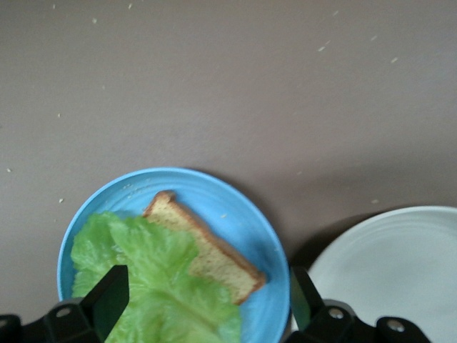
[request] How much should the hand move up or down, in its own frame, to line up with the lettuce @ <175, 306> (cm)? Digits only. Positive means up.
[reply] -5.0
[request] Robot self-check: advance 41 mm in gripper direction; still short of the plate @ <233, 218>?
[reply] Yes
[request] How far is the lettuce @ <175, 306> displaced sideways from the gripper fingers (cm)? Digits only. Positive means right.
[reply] -3.1
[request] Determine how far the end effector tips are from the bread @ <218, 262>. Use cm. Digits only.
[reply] 6.1
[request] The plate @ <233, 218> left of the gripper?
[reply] No
